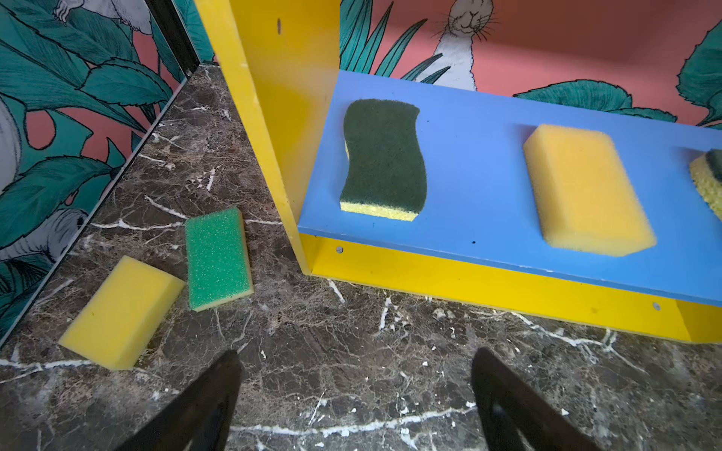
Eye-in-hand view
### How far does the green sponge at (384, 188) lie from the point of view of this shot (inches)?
Roughly 8.2 inches.

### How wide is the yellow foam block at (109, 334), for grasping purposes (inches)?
About 3.0 inches, judging by the image.

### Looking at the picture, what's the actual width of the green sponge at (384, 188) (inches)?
2.6 inches, roughly.

